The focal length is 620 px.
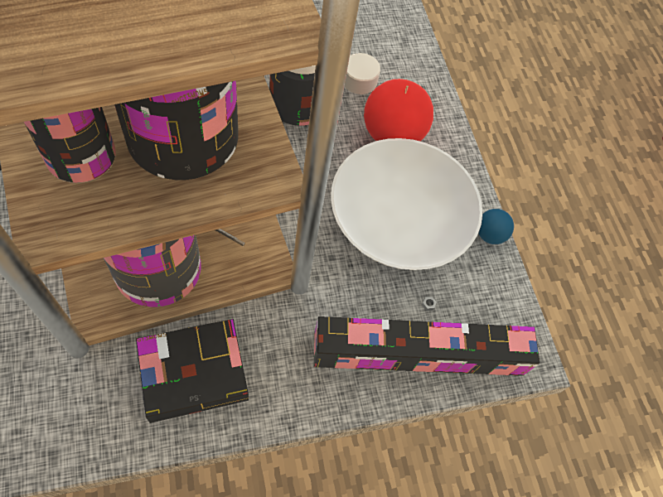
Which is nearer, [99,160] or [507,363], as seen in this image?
[99,160]

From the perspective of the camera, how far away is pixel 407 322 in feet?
1.968

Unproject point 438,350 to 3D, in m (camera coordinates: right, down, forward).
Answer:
(0.102, 0.097, 0.590)

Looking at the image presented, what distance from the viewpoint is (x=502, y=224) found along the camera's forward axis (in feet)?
2.201

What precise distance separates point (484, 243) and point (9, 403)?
506 millimetres

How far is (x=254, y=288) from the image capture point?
63.5 centimetres

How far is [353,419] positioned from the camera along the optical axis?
1.956ft

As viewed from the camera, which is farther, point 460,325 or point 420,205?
point 420,205

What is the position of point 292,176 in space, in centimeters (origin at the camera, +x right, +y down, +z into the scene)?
(-3.2, -5.8, 50.8)

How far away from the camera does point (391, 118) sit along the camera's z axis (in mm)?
691

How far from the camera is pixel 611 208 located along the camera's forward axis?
186.7 cm

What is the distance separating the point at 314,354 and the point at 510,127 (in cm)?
155.2

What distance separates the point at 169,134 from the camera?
1.435ft

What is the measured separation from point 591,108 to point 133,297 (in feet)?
6.089

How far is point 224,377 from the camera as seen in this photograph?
22.67 inches

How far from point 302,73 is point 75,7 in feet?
1.126

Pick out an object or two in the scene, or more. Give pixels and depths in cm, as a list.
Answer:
- ball (496,226): 67.1 cm
- box (424,346): 59.0 cm
- cylinder (362,74): 76.5 cm
- bowl (406,204): 71.1 cm
